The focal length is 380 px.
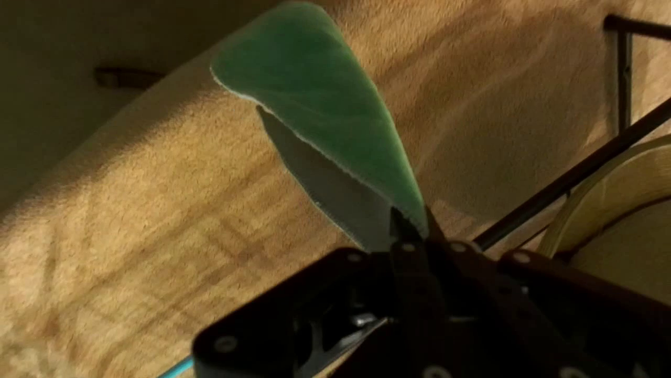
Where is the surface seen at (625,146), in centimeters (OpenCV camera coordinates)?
(25.1, -3.9, 33.7)

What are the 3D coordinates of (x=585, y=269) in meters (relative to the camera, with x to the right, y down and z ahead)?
(0.237, 0.075, 0.370)

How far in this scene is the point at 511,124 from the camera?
474 millimetres

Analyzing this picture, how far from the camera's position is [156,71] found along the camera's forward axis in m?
0.999

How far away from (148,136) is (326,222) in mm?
209

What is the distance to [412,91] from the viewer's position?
39.9 cm

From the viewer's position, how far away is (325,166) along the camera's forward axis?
0.600ft

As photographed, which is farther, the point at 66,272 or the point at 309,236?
the point at 309,236

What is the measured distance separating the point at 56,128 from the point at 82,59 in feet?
0.661

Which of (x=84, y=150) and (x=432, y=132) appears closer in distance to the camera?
(x=84, y=150)

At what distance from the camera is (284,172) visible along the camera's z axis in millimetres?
394

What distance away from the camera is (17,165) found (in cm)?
101.9

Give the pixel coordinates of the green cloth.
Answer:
[309, 88]

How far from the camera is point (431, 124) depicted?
0.430 metres

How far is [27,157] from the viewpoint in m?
1.017

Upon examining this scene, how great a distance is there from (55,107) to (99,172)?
2.777 ft

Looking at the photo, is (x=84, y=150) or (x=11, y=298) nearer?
(x=84, y=150)

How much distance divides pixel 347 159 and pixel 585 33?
1.425ft
